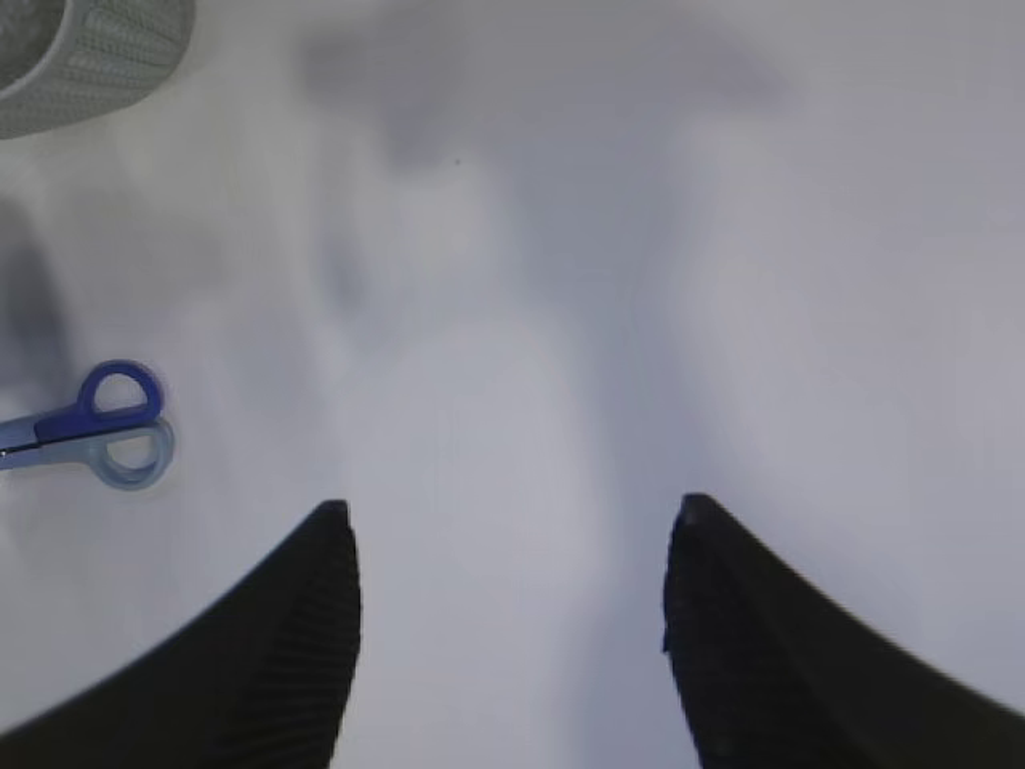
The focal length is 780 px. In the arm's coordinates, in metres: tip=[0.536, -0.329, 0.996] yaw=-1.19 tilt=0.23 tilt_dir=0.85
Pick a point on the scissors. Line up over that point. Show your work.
Scissors: at (95, 425)
Spot straight below the gripper: (550, 310)
Offset right in the picture ≈ -0.184 m
Offset up in the picture ≈ -0.048 m
Picture right, in the arm's axes = (cos(yaw), sin(yaw)) = (cos(-1.19), sin(-1.19)) = (0.372, -0.928)
Picture up, in the arm's axes = (-sin(yaw), cos(yaw)) = (0.928, 0.372)
Move = offset right · picture right + offset up · picture up = -0.184 · (0.372, -0.928) + (-0.048) · (0.928, 0.372) = (-0.113, 0.153) m
Goal = tip + move = (0.536, -0.329) + (-0.113, 0.153) = (0.423, -0.176) m
Distance to move = √((-0.113)² + 0.153²) = 0.190 m
Lined up to begin with (within 0.02 m)? 0.190 ≥ 0.02, so no
